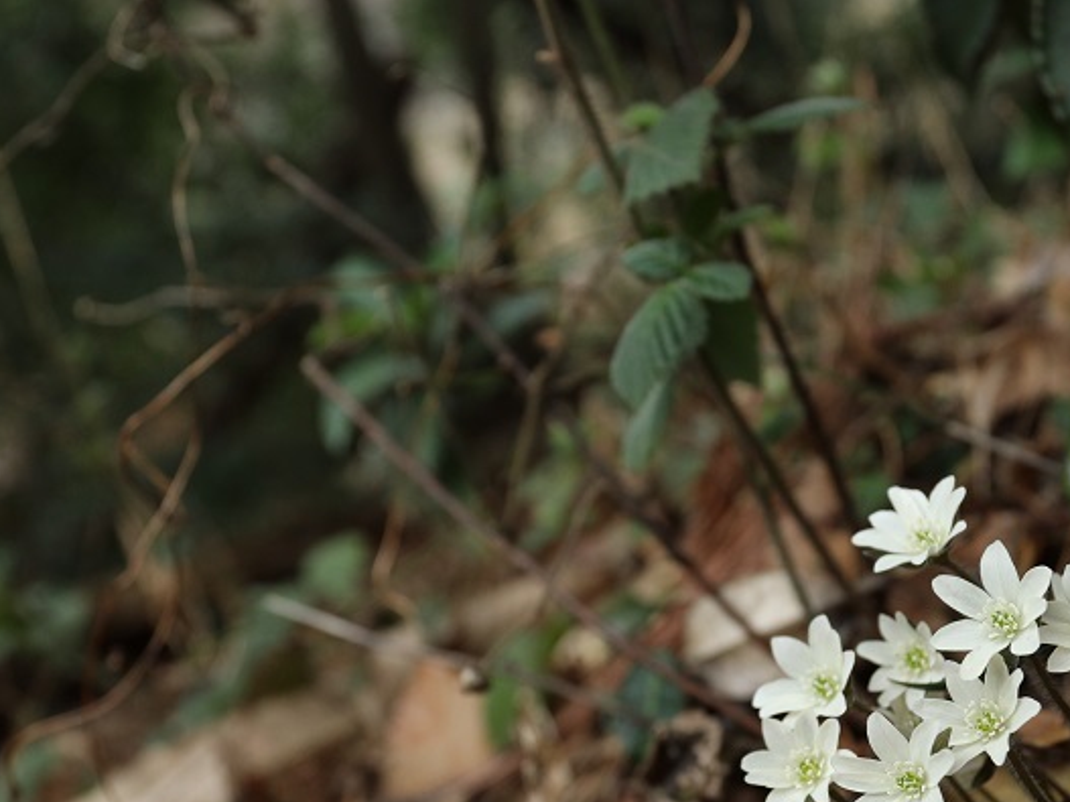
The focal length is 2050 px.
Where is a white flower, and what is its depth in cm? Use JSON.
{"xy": [993, 610], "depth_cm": 27.2}
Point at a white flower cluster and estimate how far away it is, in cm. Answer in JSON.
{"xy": [924, 679], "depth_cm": 28.1}
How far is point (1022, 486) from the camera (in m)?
0.41
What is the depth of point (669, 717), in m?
0.38
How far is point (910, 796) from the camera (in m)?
0.28
